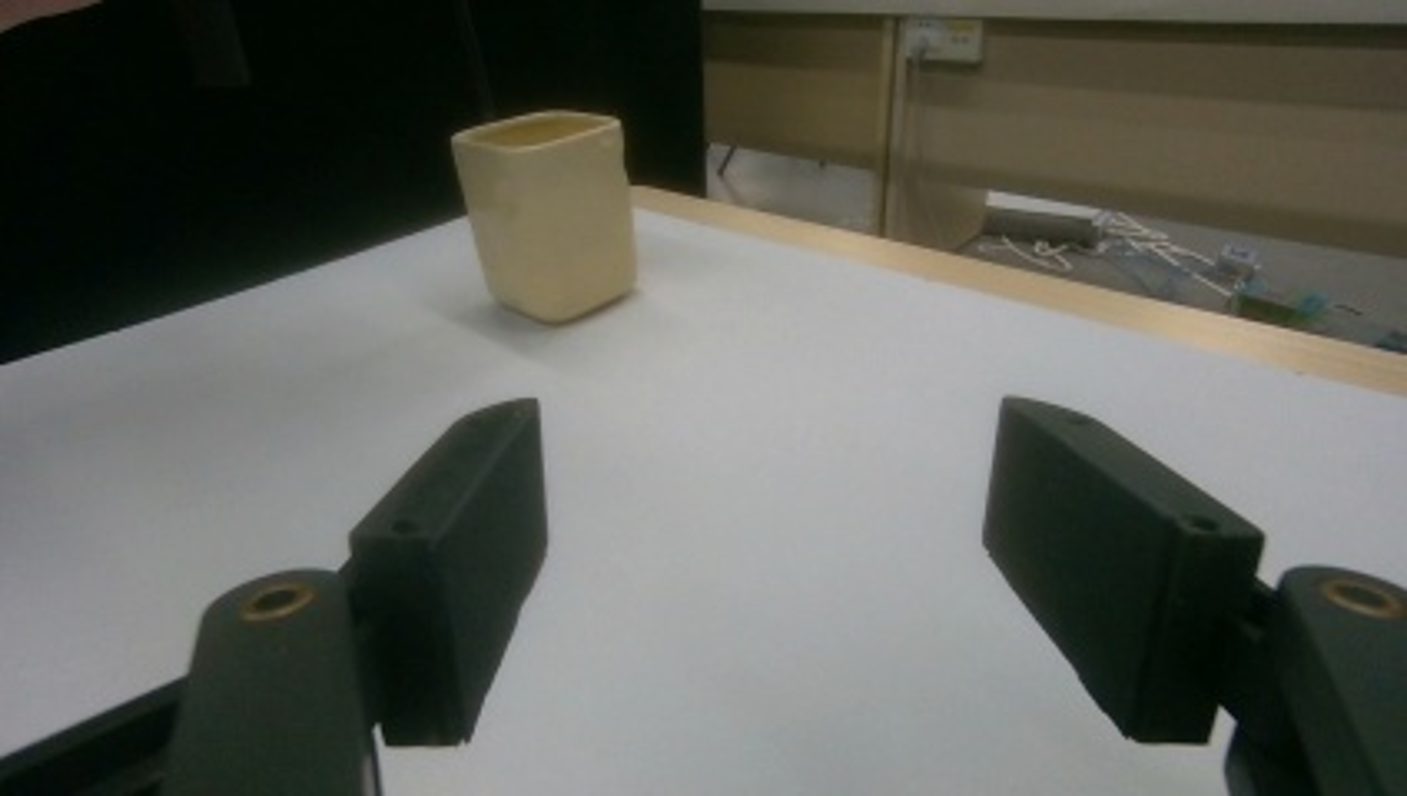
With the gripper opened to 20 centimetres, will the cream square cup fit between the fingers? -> yes
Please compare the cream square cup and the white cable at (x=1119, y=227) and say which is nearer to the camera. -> the cream square cup
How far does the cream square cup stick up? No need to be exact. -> 11 centimetres
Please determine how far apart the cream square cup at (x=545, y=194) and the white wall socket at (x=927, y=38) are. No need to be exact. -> 137 centimetres
